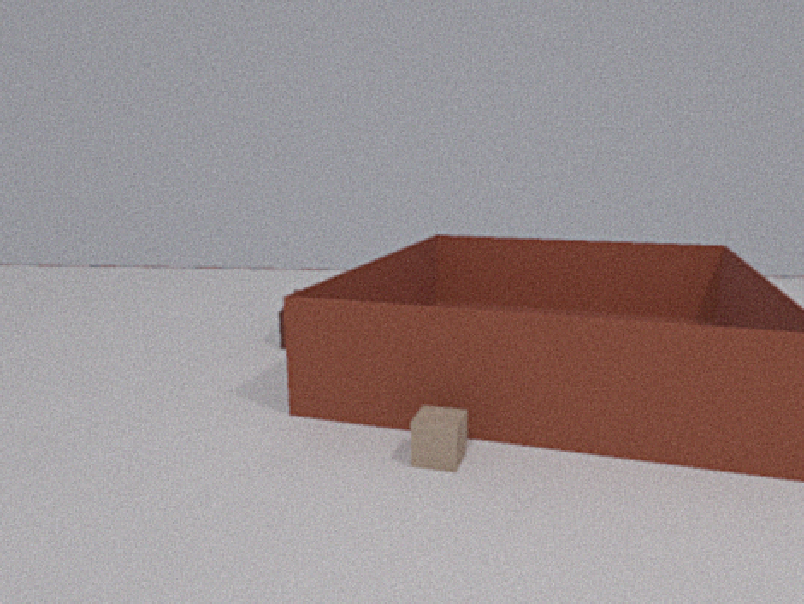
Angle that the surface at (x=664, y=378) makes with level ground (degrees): 90°
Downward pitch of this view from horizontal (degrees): 13°
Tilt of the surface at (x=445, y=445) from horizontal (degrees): 90°
